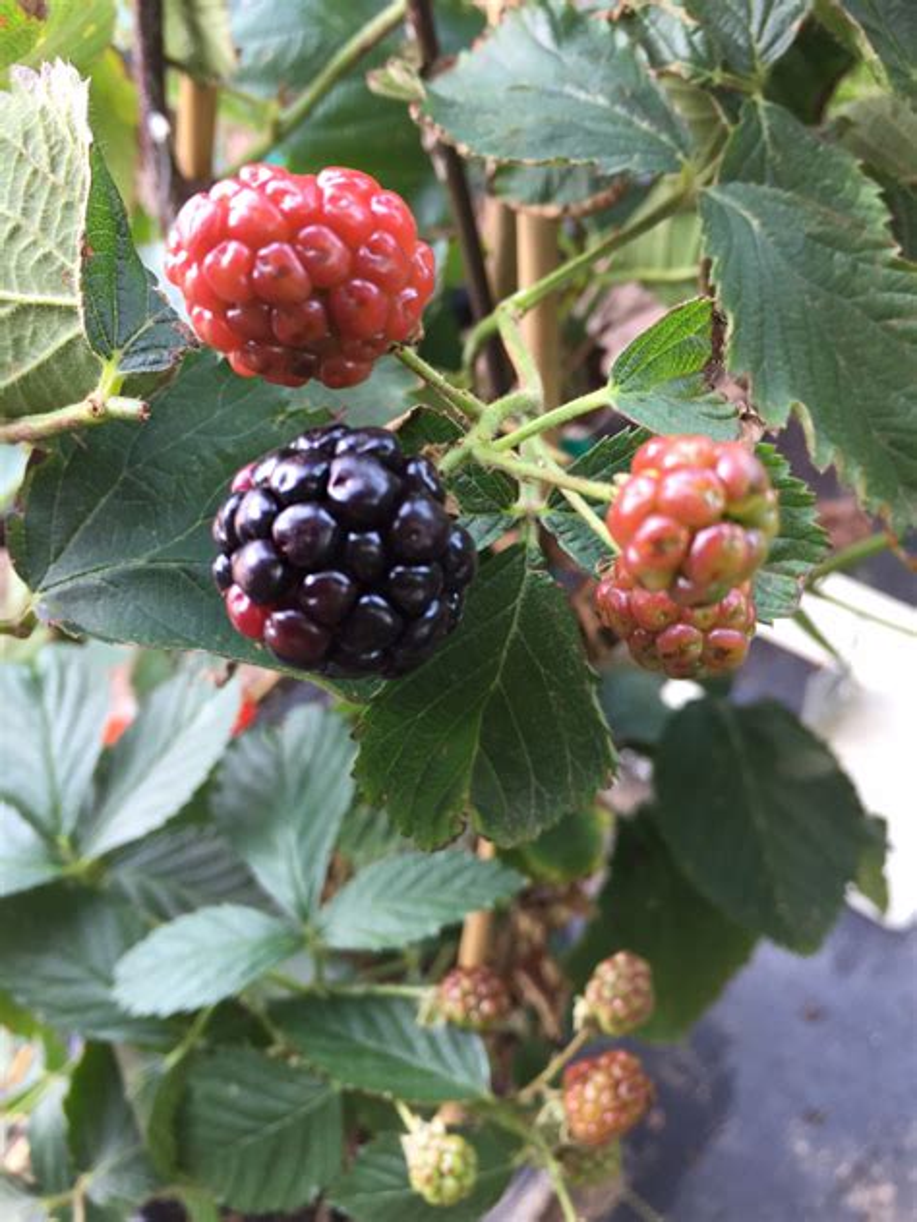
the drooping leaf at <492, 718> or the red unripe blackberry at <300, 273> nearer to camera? The red unripe blackberry.
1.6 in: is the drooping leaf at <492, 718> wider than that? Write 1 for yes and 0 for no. 0
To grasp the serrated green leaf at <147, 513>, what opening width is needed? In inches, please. About 1.2 in.
